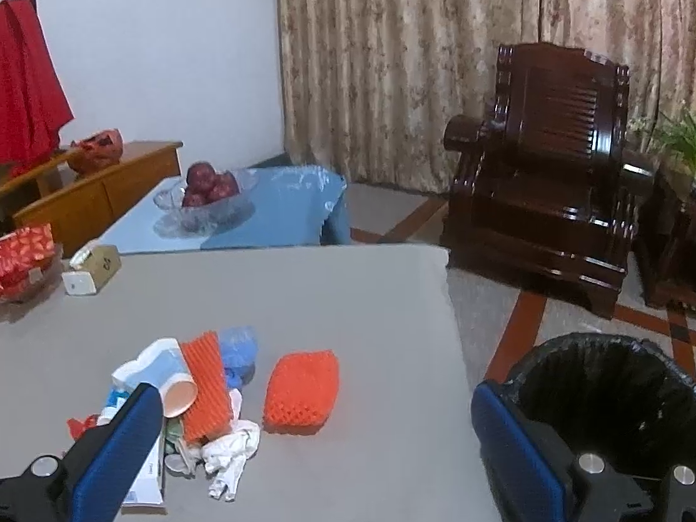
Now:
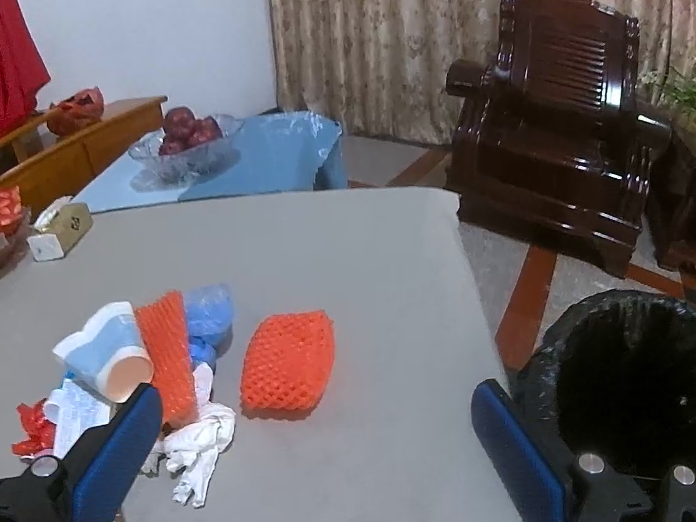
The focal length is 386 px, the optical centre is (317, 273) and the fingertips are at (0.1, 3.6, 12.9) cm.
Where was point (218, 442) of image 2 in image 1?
[246, 450]
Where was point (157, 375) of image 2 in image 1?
[200, 396]
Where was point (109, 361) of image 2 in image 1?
[164, 384]
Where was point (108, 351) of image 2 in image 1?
[162, 376]
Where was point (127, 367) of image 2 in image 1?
[178, 389]
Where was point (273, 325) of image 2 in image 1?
[290, 360]
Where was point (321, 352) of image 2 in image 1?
[329, 382]
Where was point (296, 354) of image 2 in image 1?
[308, 383]
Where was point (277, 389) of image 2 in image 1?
[294, 410]
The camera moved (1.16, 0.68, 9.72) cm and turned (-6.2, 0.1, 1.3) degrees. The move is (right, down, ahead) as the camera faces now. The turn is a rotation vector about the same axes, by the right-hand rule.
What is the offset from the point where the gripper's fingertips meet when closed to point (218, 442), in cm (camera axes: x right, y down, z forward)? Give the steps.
Match in image 1: (246, 450)
Lens distortion: too large to triangulate
Depth by eye ≈ 29.5 cm
Right of the camera ≈ -8.3 cm
Down from the camera ≈ 14.3 cm
From the fingertips = (right, down, depth) - fingertips = (-8.3, 14.3, 29.5) - (0.1, 3.6, 12.9) = (-8.4, 10.7, 16.6) cm
Between the fingers? no
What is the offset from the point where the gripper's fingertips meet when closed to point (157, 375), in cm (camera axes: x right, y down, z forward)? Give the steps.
Match in image 1: (200, 396)
Lens distortion: too large to triangulate
Depth by eye ≈ 29.5 cm
Right of the camera ≈ -13.3 cm
Down from the camera ≈ 8.5 cm
From the fingertips = (right, down, depth) - fingertips = (-13.3, 8.5, 29.5) - (0.1, 3.6, 12.9) = (-13.4, 4.9, 16.6) cm
Between the fingers? no
